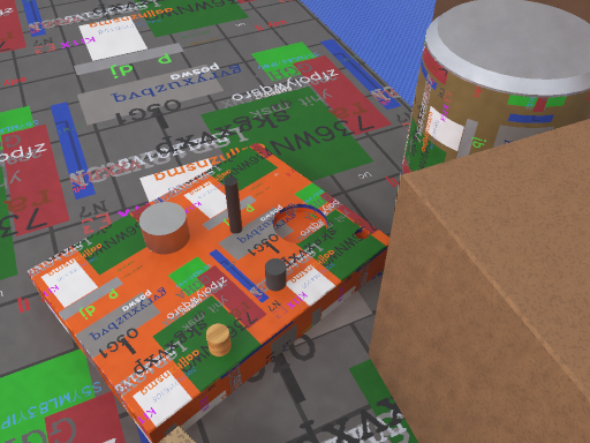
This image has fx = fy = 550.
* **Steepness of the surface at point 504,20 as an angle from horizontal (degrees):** 0°
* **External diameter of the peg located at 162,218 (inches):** 0.9 inches
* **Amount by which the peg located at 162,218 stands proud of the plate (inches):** 0.5 inches
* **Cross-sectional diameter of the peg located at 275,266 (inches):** 0.4 inches
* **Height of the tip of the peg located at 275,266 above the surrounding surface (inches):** 0.5 inches
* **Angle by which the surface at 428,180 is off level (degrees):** 0°
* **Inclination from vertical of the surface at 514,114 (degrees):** 0°
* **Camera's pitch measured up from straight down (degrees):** 44°
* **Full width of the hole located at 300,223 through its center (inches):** 1.1 inches
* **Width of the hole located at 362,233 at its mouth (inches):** 0.3 inches
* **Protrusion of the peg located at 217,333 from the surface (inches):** 0.4 inches
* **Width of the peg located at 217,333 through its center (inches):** 0.4 inches
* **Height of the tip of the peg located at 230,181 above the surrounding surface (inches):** 1.3 inches
